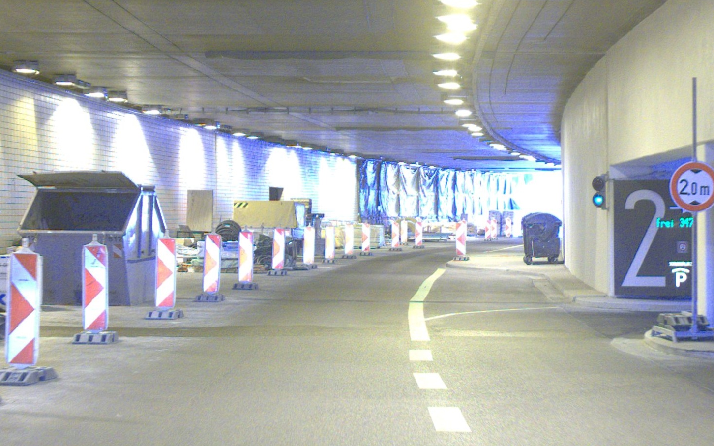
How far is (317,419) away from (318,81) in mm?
25080

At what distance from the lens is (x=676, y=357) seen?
62.5 feet

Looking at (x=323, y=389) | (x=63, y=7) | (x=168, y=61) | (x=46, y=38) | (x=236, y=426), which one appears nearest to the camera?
(x=236, y=426)

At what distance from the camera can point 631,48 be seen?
2838cm

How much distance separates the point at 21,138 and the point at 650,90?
13.7 m

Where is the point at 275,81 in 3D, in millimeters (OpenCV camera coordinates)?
(-1804, -3125, 37392)

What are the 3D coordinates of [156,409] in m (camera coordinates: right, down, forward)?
(-1.59, 1.47, 13.31)

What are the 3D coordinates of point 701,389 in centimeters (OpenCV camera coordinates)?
(312, 150, 1535)

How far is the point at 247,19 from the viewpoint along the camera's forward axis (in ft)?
82.9

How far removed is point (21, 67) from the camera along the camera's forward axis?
34056 millimetres

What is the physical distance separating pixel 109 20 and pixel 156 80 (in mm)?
12119

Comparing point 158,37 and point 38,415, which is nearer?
point 38,415

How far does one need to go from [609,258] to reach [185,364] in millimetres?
17484

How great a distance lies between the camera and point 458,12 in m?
23.3

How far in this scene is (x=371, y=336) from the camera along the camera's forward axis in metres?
21.4

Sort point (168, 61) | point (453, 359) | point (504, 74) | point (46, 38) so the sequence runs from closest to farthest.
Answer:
1. point (453, 359)
2. point (46, 38)
3. point (168, 61)
4. point (504, 74)

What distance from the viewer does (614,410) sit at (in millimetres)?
13584

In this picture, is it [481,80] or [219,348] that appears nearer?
[219,348]

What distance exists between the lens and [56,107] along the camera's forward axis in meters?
36.9

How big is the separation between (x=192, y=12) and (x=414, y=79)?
1236cm

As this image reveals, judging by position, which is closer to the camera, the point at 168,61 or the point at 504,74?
the point at 168,61

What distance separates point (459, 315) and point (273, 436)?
14.7 meters

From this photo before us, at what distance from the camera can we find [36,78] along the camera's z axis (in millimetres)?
34922
